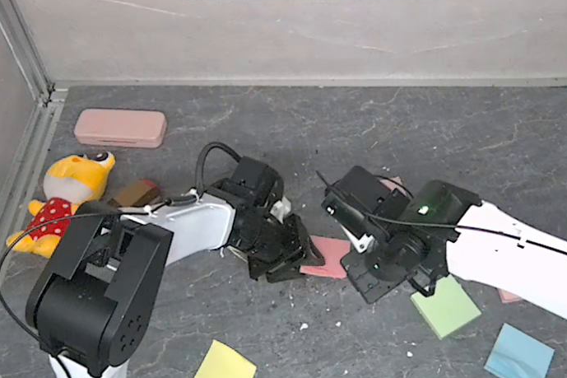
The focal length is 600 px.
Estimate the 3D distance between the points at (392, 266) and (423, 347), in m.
0.315
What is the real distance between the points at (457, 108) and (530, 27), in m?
0.209
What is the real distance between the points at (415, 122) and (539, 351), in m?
0.469
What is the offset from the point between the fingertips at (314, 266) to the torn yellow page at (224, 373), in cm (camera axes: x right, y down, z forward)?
-13.3, 13.5, -8.9
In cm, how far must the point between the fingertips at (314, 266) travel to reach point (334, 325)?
9.7
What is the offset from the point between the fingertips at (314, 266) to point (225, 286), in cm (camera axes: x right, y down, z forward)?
-14.1, 3.1, -0.3
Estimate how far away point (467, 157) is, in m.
1.123
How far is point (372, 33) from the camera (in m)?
1.188
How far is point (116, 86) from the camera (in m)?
1.241
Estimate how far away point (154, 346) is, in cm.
89.1
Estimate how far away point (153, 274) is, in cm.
52.7
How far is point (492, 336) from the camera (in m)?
0.900
